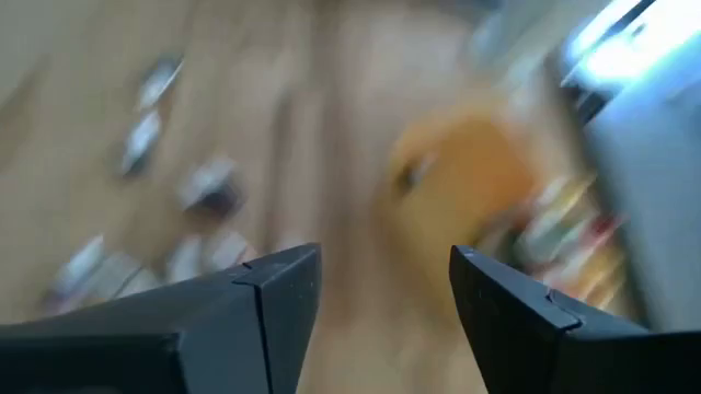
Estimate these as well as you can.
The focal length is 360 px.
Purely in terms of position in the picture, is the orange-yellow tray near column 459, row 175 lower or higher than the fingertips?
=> higher
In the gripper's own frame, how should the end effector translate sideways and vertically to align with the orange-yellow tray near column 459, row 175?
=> right 3.9 inches / down 2.2 inches
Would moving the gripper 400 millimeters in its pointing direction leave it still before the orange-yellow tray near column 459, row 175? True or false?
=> false
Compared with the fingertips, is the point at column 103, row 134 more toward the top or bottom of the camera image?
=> top
